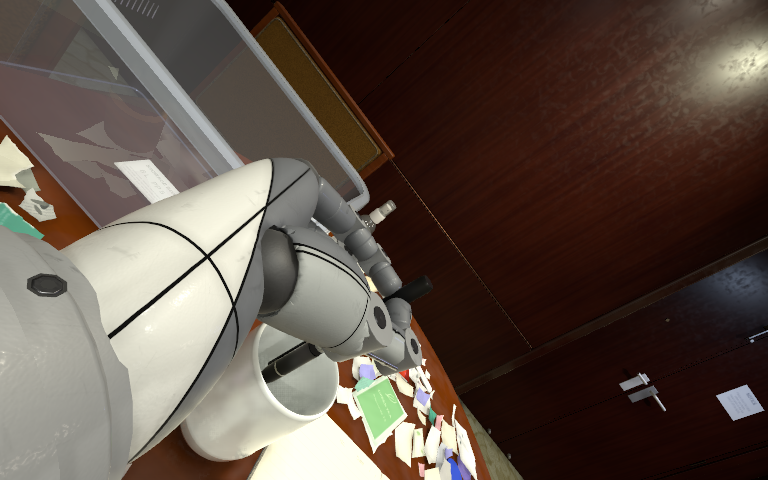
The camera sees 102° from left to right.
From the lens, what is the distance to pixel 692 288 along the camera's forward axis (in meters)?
1.94

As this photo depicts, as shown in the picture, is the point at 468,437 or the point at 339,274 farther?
the point at 468,437

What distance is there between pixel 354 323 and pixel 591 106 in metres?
1.45

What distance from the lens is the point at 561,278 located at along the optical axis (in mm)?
1379

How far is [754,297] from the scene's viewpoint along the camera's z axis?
6.177ft

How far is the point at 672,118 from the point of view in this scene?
1.15 meters

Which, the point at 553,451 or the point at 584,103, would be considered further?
the point at 553,451

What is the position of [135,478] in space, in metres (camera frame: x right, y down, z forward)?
(-0.156, 0.149, 0.197)

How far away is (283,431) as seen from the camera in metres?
0.20

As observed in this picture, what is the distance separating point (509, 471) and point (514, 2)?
301.2cm

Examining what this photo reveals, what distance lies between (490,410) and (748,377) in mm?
1625

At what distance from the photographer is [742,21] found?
104.5 centimetres

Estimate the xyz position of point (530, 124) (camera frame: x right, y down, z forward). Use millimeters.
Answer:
(582, -459, 1248)

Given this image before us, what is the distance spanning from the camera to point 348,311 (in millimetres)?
99

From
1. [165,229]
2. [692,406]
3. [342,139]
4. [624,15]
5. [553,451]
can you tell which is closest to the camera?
[165,229]

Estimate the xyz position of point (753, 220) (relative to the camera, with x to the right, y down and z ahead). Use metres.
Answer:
(1.391, -0.073, 1.182)

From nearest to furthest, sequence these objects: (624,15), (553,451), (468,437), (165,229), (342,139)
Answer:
1. (165,229)
2. (468,437)
3. (342,139)
4. (624,15)
5. (553,451)

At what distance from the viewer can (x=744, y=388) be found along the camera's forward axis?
2.02 metres

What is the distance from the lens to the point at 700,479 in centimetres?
224.9

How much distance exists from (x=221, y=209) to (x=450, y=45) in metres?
1.41

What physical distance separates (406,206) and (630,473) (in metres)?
2.73

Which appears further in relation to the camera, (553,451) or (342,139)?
(553,451)

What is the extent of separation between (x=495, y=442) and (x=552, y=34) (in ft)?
9.03
